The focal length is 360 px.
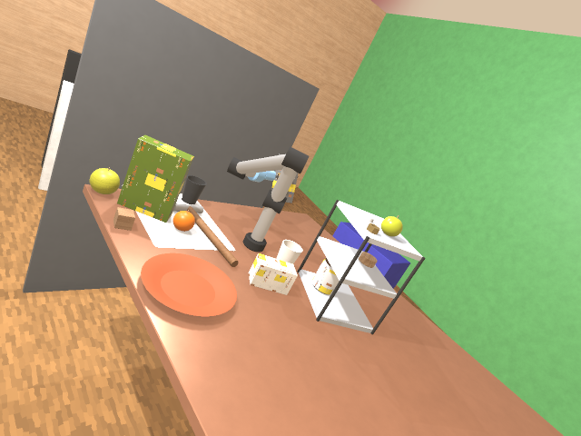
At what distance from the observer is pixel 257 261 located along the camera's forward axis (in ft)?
3.441

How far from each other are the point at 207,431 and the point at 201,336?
213 mm

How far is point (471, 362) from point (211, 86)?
146.4cm

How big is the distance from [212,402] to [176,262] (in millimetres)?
408

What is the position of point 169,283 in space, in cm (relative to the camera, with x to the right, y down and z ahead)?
(-29.4, 16.0, 87.2)

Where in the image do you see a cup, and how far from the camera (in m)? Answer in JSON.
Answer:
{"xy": [192, 189], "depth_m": 1.300}

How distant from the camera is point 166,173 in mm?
1072

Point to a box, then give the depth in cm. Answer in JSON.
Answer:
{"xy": [154, 178], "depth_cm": 107.5}

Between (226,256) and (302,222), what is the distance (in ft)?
2.305

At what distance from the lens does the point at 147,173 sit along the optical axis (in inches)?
42.09

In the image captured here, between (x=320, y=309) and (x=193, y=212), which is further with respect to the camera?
(x=193, y=212)

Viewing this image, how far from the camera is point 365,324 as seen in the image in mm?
1105

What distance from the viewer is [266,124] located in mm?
1821

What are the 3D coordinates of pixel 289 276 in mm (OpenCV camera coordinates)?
(-4, 171, 1049)

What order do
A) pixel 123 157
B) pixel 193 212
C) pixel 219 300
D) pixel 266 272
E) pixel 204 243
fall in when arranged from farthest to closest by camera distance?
1. pixel 123 157
2. pixel 193 212
3. pixel 204 243
4. pixel 266 272
5. pixel 219 300

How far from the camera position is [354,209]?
1.146 meters

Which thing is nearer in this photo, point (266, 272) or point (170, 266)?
point (170, 266)

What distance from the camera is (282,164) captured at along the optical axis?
1.092 meters

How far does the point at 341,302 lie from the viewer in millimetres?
1160

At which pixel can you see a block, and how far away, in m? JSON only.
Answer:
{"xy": [123, 219], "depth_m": 0.979}

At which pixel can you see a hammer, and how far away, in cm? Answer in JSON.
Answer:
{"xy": [208, 232], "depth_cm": 115.9}
